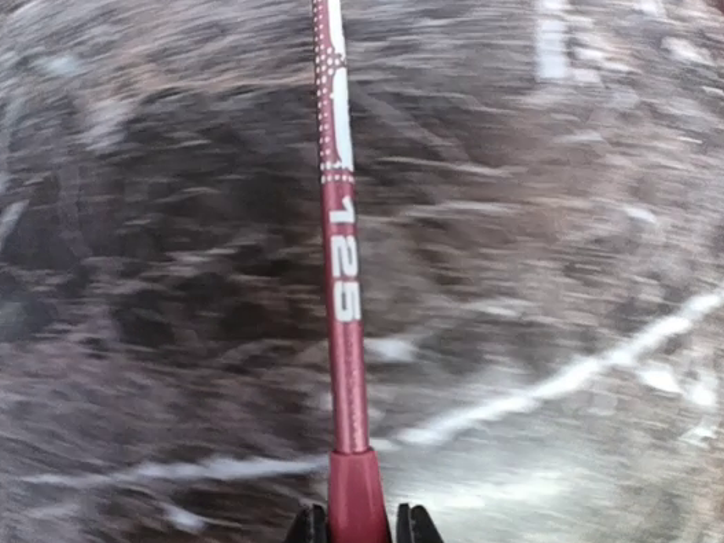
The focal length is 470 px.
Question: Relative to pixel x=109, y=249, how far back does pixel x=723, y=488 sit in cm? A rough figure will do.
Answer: 3

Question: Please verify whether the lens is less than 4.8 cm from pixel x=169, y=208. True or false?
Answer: false

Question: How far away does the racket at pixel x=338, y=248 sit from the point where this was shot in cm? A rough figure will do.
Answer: 9

